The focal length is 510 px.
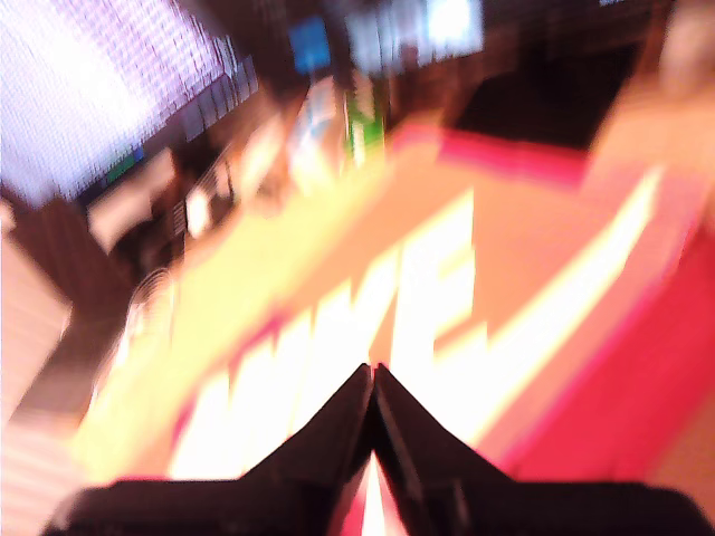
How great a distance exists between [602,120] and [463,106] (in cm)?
18.9

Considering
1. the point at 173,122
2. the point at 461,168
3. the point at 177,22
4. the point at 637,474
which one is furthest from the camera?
the point at 173,122

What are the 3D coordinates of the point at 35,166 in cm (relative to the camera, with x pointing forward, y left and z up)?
(74.7, 48.1, 14.8)

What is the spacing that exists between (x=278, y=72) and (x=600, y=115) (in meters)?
0.344

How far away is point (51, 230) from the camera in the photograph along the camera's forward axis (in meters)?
0.751

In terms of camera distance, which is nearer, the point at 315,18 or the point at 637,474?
the point at 637,474

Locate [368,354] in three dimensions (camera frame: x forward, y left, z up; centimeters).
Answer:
(26.8, -0.2, -4.6)

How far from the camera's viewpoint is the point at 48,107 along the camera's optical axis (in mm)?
732

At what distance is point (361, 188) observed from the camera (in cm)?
63.3

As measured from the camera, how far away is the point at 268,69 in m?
0.587

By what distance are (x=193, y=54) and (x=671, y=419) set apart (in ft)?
2.282

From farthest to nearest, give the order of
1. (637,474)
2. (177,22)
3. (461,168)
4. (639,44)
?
1. (177,22)
2. (639,44)
3. (461,168)
4. (637,474)

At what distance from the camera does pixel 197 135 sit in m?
0.874

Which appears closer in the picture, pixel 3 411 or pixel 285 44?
pixel 285 44

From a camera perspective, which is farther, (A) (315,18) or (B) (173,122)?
(B) (173,122)

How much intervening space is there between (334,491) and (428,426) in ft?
0.085

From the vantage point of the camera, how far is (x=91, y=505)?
54 millimetres

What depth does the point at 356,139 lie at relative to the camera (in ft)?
2.263

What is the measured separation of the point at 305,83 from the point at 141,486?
560 mm

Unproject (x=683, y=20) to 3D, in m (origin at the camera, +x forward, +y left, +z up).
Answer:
(0.388, -0.243, 0.189)

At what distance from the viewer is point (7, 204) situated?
2.368 feet

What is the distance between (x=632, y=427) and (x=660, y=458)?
4.4 cm

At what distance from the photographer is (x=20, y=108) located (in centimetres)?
71.8
